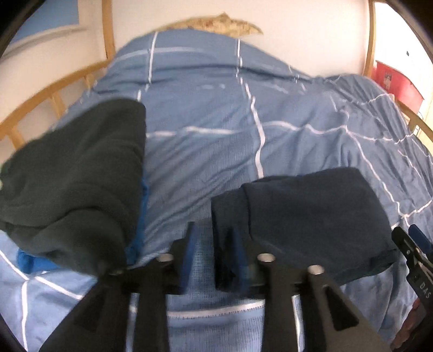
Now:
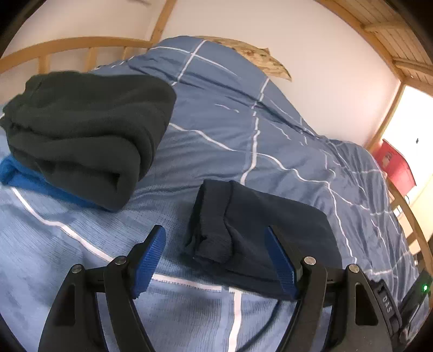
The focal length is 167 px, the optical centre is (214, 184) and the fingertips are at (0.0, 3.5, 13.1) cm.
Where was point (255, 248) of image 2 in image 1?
[295, 254]
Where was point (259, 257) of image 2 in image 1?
[302, 262]
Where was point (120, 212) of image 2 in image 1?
[141, 261]
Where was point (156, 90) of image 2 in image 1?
[111, 116]
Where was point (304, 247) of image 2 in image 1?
[347, 223]
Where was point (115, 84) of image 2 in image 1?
[70, 132]
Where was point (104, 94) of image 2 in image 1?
[63, 151]
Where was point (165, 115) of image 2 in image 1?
[132, 140]
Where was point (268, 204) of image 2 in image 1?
[295, 194]
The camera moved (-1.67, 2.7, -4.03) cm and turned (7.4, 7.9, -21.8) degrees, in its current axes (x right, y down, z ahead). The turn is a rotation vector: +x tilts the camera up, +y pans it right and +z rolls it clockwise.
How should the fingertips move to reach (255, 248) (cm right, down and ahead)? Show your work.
Match in image 1: (295, 254)
Lens distortion: too large to triangulate
Depth by eye ≈ 14.3 cm
Right of the camera ≈ 3.8 cm
Down from the camera ≈ 5.9 cm
From the fingertips = (right, down, depth) - fingertips = (3.8, 5.9, 14.3) - (0.0, 3.5, 13.1) = (3.8, 2.4, 1.2) cm
If I closed now, would that point be between the fingertips? no
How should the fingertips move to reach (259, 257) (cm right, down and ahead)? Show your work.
Match in image 1: (302, 262)
Lens distortion: too large to triangulate
Depth by eye ≈ 13.8 cm
Right of the camera ≈ 4.1 cm
Down from the camera ≈ 6.6 cm
From the fingertips = (right, down, depth) - fingertips = (4.1, 6.6, 13.8) - (0.0, 3.5, 13.1) = (4.1, 3.1, 0.7) cm
If I closed now, would that point be between the fingertips? no
